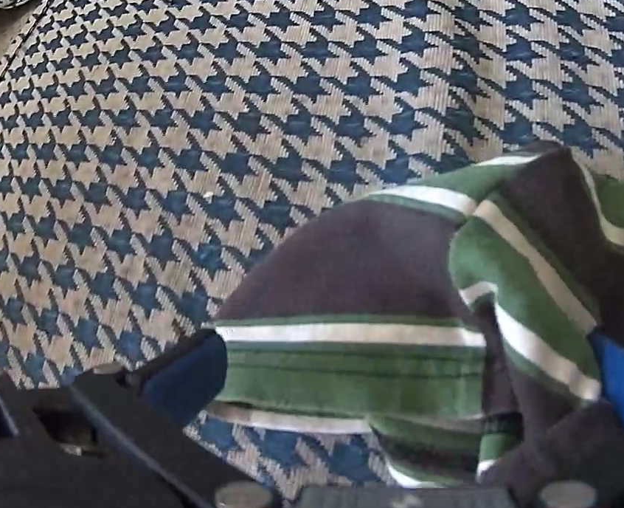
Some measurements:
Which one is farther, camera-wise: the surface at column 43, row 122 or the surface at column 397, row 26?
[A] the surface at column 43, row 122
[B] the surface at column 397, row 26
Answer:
[A]
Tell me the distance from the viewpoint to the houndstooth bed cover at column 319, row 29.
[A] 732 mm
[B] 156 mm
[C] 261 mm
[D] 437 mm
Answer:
[C]
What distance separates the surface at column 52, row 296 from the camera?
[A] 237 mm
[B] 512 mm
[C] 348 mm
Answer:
[A]
